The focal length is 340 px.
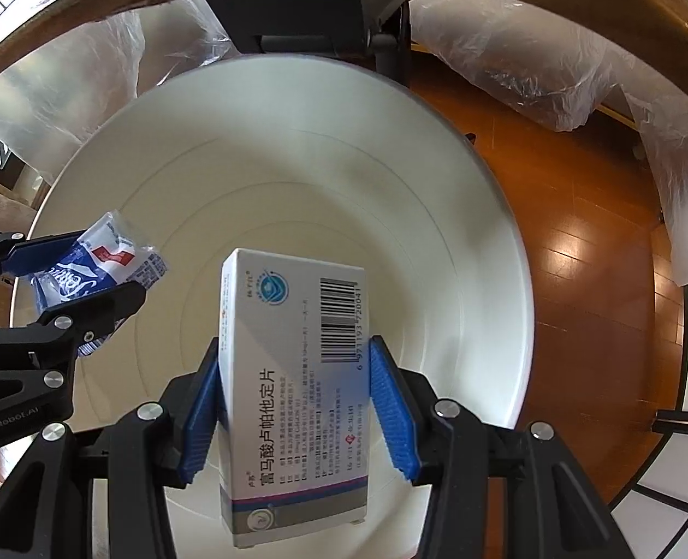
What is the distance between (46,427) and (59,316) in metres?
0.048

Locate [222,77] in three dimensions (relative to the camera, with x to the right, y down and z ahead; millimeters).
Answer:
(-61, -107, 146)

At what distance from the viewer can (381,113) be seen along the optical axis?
0.135 m

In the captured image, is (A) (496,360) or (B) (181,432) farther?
(A) (496,360)

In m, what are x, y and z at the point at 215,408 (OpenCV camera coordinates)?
(-0.036, 0.038, 0.087)

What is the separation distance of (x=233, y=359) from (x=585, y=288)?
3.273ft

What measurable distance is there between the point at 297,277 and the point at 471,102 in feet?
3.641

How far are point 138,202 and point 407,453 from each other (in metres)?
0.201

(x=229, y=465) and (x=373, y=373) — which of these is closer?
(x=229, y=465)

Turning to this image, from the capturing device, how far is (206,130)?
171mm

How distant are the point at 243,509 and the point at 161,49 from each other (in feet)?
1.891

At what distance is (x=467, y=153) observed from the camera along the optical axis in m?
0.117

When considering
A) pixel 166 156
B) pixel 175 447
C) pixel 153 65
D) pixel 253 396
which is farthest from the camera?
pixel 153 65

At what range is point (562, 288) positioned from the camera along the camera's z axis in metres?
0.790

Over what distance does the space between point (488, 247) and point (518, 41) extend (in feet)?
1.662

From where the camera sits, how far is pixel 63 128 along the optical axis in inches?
10.14

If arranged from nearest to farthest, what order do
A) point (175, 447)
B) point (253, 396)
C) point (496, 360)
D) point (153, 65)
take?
point (175, 447), point (253, 396), point (496, 360), point (153, 65)

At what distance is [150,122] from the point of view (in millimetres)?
154

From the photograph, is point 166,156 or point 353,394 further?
point 166,156

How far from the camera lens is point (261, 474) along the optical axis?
0.082 metres

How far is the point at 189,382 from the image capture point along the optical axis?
0.085 meters

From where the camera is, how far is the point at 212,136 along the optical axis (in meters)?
0.175

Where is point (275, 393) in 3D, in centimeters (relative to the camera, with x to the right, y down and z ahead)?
(-1.9, 3.3, 9.0)
